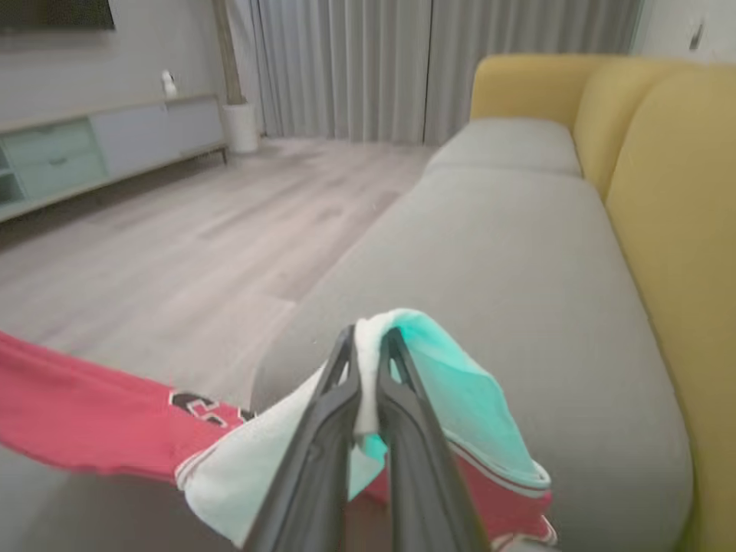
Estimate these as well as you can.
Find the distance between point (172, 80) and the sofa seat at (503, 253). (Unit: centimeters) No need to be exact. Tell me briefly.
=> About 309 cm, straight-line.
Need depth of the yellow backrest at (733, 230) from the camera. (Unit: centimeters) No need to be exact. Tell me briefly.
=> Roughly 49 cm from the viewpoint.
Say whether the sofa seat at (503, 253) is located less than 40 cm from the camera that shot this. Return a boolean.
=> False
